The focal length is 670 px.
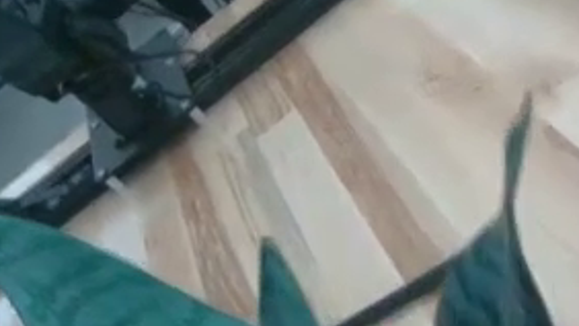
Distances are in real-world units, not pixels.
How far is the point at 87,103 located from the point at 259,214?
0.252m

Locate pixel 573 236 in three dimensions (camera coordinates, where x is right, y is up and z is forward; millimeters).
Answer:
(155, -39, 344)

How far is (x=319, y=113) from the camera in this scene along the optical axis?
575mm

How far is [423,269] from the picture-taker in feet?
1.291

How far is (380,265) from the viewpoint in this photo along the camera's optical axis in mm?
417

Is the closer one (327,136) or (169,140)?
(327,136)

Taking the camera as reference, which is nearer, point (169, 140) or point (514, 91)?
point (514, 91)

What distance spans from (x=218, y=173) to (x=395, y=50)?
18.7cm

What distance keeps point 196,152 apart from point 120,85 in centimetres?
10.0

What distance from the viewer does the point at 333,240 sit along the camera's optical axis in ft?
1.509

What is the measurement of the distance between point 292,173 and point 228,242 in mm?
74

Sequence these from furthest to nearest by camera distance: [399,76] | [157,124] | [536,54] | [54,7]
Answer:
[157,124] → [54,7] → [399,76] → [536,54]

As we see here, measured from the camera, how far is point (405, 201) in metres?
0.442

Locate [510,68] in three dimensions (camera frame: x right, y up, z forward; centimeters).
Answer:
(15.7, 6.7, 46.6)

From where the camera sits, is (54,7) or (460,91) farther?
(54,7)

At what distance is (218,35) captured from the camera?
2.622 ft

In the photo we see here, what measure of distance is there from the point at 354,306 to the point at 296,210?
0.118m

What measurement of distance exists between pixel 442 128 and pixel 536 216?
4.69 inches

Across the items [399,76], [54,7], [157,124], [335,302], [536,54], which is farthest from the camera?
[157,124]

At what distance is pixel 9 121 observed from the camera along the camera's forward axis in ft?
12.484

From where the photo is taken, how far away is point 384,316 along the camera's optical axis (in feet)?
1.272

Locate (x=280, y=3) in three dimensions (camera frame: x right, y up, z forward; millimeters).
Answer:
(-6, 163, 721)

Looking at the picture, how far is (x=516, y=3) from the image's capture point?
1.678 feet
